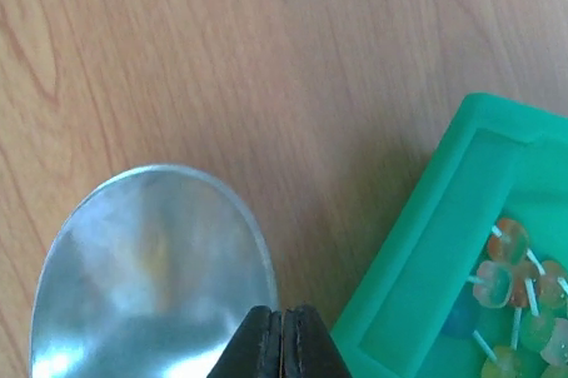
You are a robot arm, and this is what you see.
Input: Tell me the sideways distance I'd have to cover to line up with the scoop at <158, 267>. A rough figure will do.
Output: left 4 cm
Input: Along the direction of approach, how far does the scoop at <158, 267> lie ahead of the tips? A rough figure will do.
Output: about 5 cm
